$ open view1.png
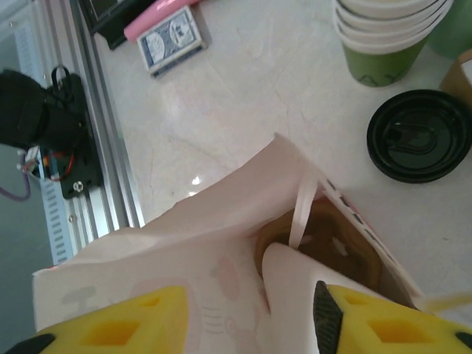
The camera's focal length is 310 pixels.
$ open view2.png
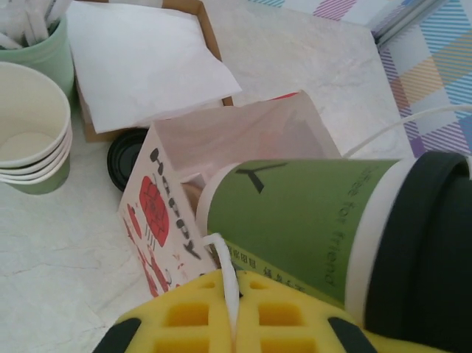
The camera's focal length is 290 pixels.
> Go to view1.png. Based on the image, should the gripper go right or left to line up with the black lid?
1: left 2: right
2
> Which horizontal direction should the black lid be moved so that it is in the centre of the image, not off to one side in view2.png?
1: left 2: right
1
